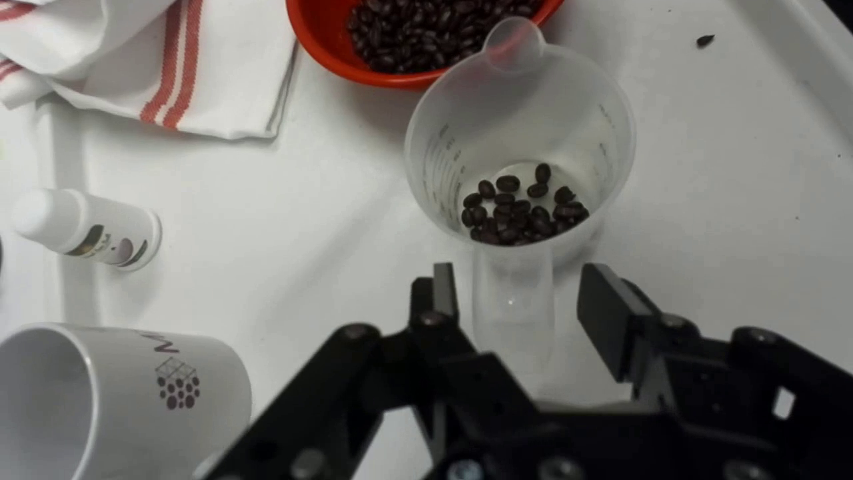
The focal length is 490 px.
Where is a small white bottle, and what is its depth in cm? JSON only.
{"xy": [110, 231], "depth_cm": 29.3}
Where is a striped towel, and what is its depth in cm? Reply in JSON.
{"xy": [214, 87], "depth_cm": 33.0}
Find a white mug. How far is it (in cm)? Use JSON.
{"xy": [180, 379], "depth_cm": 22.7}
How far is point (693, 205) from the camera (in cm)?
23.8
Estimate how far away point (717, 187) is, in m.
0.24
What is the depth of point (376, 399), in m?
0.12
